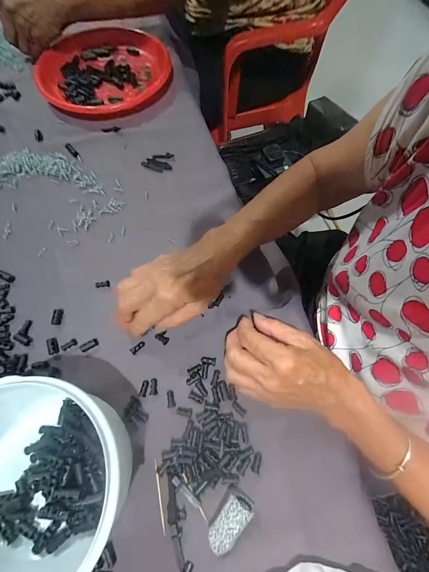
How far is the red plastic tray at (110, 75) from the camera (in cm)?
43.8
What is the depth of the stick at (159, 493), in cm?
24.2
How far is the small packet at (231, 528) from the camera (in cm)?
23.2
